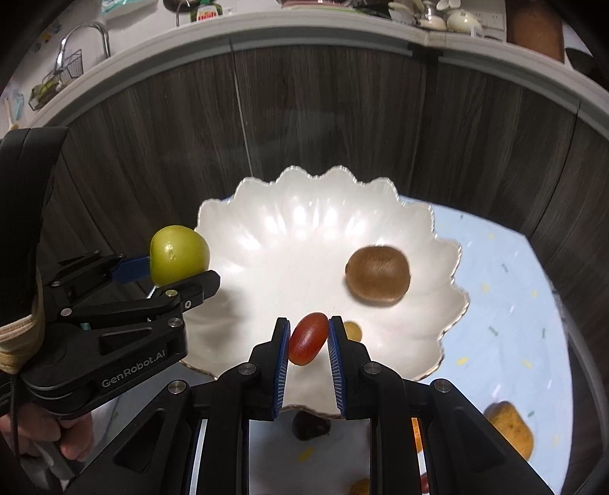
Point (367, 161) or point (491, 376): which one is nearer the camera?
Point (491, 376)
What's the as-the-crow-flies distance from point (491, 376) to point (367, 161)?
~20.5 inches
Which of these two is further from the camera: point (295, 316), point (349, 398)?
Point (295, 316)
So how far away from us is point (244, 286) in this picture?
~9.8 inches
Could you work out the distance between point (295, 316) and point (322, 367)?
~2.4 inches
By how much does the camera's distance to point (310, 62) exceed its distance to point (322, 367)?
~5.5 inches
